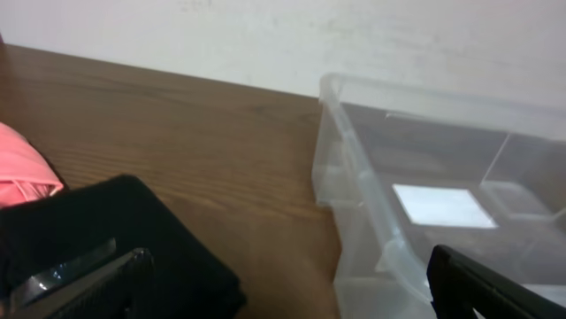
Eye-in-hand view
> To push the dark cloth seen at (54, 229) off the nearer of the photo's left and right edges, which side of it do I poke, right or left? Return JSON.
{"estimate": "right"}
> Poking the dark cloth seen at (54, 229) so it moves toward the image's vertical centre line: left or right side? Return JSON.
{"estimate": "left"}
